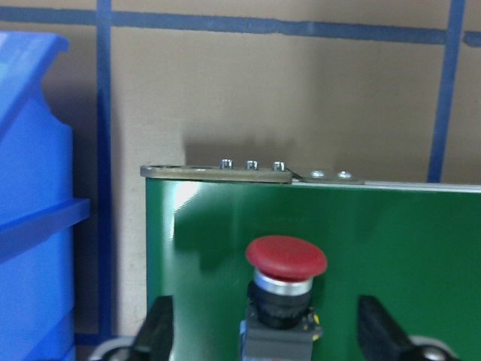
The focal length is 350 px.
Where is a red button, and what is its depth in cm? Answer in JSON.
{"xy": [288, 259], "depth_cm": 19.0}
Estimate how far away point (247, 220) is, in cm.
20.8
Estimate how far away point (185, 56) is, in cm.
25.0
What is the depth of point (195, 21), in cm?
24.5
